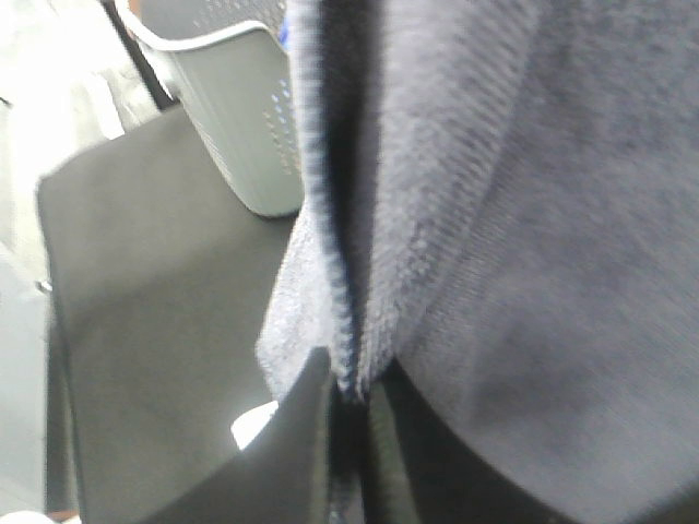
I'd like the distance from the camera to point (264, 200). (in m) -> Point (264, 200) sits about 0.529 meters away.
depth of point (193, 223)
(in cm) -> About 57.8 centimeters.
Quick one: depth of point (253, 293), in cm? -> The depth is 49.0 centimeters.
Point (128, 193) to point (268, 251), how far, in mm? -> Somewhere around 223 millimeters.
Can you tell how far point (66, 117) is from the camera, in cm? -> I'd say 264.1 centimeters.
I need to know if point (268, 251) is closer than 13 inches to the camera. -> No
